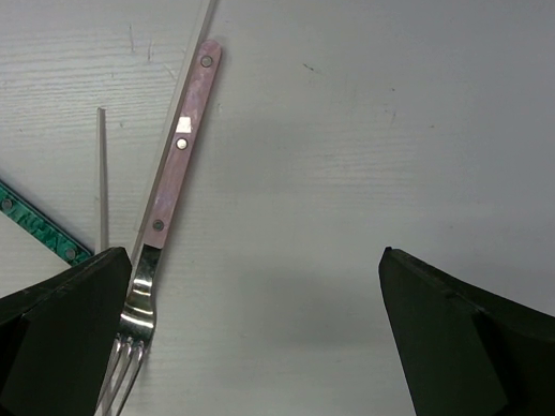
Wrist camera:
> Which is farther from the spot the photo was taken from, the surface at (x=504, y=333) or the pink-handled fork seen at (x=175, y=163)?
The pink-handled fork seen at (x=175, y=163)
> Report the depth value at the surface at (x=205, y=73). I need it in inches.
8.9 in
> Can you estimate how far the pink-handled fork seen at (x=175, y=163) is from the surface at (x=356, y=133) in inches?
4.0 in
> how far away is the surface at (x=339, y=222) from the surface at (x=295, y=43)
I need it in inches.
4.0 in
> Depth estimate for the surface at (x=339, y=222), please. I need it in inches.
9.3 in
> Find the distance between the surface at (x=343, y=140) and the camera. I need it in inches.
9.2 in
> How far would I have to move to get from the surface at (x=252, y=214) to the surface at (x=205, y=73) in a straight line in inches?
3.2 in
> Find the distance between the surface at (x=252, y=214) and the camera. I need it in inches.
9.3 in
